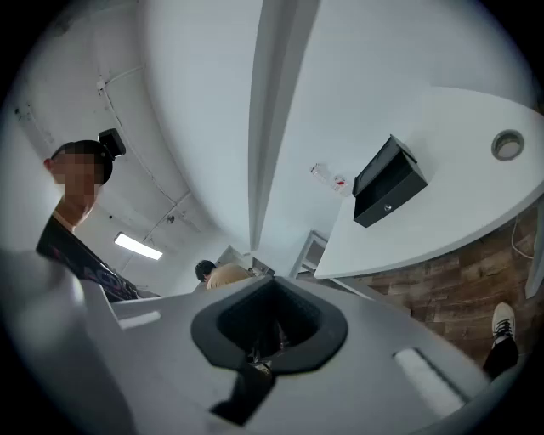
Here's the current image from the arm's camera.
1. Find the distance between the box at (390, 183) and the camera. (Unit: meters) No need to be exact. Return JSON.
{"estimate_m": 0.3}
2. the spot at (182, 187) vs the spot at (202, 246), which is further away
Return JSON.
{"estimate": "spot at (202, 246)"}
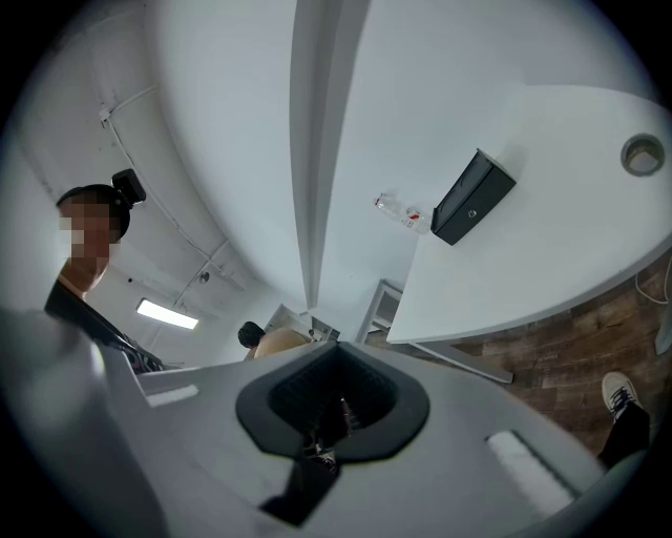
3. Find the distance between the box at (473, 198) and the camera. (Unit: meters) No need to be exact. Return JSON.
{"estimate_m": 0.3}
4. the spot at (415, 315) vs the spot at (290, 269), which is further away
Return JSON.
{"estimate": "spot at (290, 269)"}
